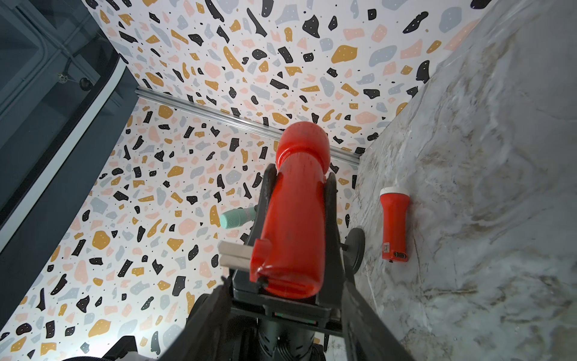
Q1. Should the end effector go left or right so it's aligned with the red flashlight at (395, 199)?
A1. Right

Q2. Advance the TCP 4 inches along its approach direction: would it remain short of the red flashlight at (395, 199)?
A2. Yep

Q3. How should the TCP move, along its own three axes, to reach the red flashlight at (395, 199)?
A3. Right 7.5 inches, down 3.9 inches and forward 9.4 inches

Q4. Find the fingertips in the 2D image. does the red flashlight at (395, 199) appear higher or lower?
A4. Higher

